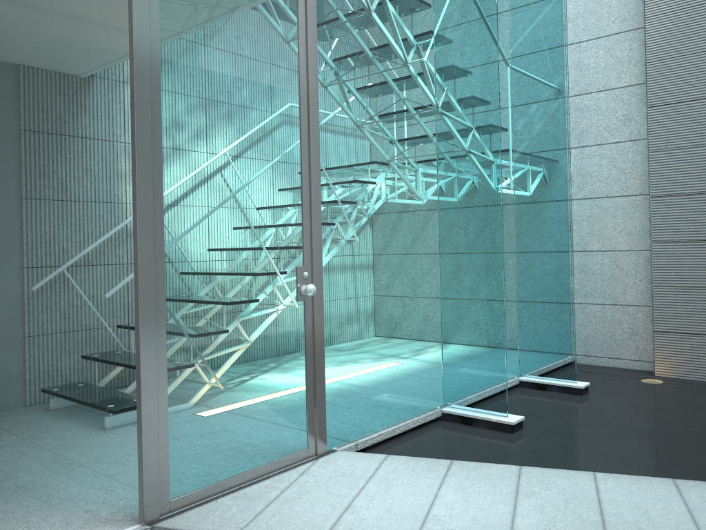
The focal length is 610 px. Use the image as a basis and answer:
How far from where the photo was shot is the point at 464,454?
2.74 metres

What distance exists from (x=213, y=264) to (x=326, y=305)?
2.04ft

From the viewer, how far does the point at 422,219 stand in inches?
127

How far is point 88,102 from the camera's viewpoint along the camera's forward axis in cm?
389

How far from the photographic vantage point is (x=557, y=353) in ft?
12.8

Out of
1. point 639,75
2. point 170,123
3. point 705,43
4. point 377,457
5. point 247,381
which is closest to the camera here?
point 170,123

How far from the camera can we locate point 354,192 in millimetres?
2810

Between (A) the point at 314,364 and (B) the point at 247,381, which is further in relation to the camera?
(A) the point at 314,364

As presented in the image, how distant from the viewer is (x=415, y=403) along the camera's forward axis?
3.14 meters

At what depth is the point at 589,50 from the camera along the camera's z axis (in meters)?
4.68

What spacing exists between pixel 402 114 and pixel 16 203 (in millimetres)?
2296

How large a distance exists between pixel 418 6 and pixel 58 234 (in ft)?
8.24

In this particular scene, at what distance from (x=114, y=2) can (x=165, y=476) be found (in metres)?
2.03

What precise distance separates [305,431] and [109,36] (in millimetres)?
2228

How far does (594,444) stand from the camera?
2837mm

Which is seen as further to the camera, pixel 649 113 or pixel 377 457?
pixel 649 113

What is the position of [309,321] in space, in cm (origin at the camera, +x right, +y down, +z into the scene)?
(-18, 33, 257)

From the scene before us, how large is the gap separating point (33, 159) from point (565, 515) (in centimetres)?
336

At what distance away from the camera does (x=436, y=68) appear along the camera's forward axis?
11.0 feet

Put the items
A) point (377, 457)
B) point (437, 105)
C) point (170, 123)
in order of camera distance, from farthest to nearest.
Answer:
1. point (437, 105)
2. point (377, 457)
3. point (170, 123)

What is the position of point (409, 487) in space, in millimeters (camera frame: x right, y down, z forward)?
(207, 886, 2223)

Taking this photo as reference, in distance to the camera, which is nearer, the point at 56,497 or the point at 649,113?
the point at 56,497

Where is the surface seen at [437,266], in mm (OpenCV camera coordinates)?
(460, 121, 3327)
